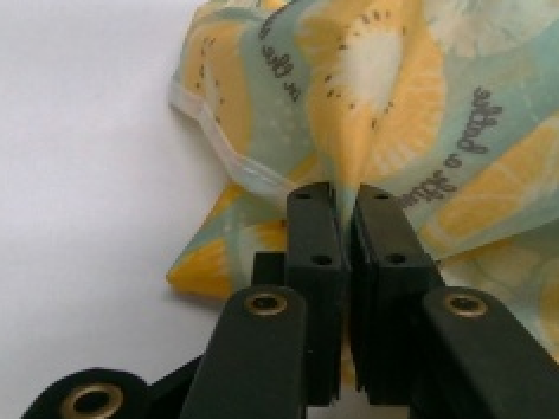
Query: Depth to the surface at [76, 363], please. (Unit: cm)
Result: 12.1 cm.
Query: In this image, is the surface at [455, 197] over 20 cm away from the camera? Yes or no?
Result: no
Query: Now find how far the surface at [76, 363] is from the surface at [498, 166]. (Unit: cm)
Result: Around 10.6 cm.
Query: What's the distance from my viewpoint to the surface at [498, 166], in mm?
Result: Looks like 111 mm.
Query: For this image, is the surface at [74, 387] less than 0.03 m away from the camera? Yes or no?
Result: no
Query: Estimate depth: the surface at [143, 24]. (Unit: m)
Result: Maybe 0.190 m.
